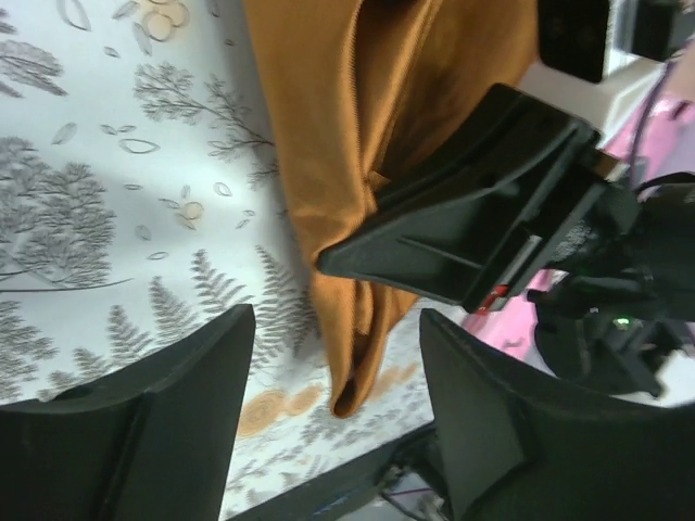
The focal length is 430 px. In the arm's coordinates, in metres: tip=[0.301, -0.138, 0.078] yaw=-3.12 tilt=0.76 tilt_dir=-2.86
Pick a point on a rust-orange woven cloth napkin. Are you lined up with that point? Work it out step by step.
Rust-orange woven cloth napkin: at (370, 81)
Spot straight below the gripper: (240, 239)
Gap right in the picture: about 0.040 m
Gap up in the picture: about 0.065 m
Picture right, in the arm's axes = (cos(yaw), sin(yaw)) = (cos(-3.12), sin(-3.12)) = (-1.000, -0.022)
Picture up, in the arm's axes = (-sin(yaw), cos(yaw)) = (0.022, -1.000)
Move = gap right * picture right + gap up * picture up = 0.040 * (-1.000, -0.022) + 0.065 * (0.022, -1.000) = (-0.039, -0.066) m
Target = tip + move = (0.301, -0.138) + (-0.039, -0.066) = (0.262, -0.204) m
Length of the move = sqrt((-0.039)^2 + (-0.066)^2) = 0.077 m
Lined up (within 0.02 m)? 0.077 >= 0.02, so no
